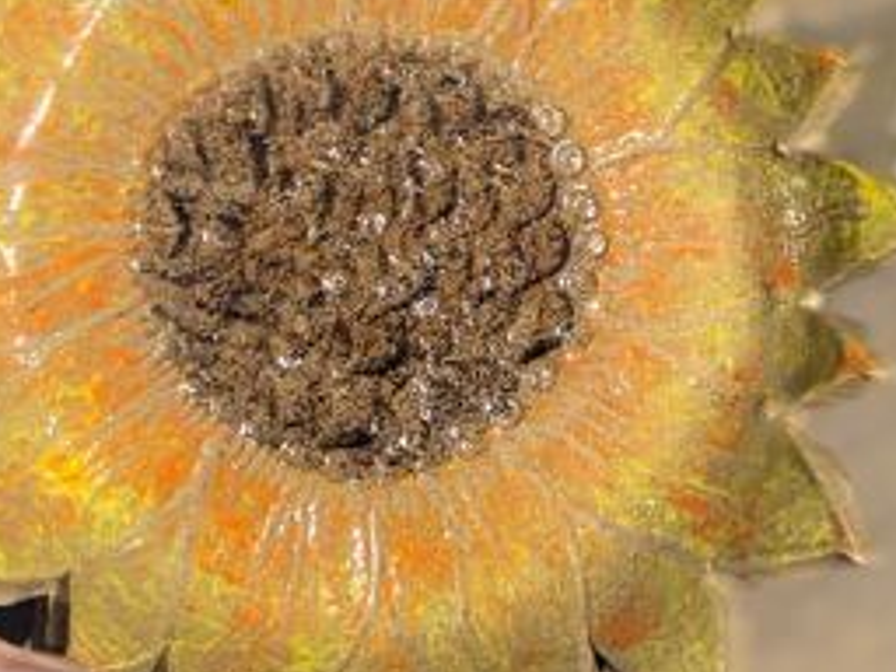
the yellow petal at pixel (512,617) camera depth (millimetres) ... 452
the ceramic sunflower dish at pixel (365,274) range from camera (millimetres) ... 457
required jaw opening for the textured brown flower center at pixel (365,250) (millimetres) ... 71
Euclidean distance the ceramic sunflower dish at pixel (365,274) to the yellow petal at pixel (512,617) (millimetres) ... 56
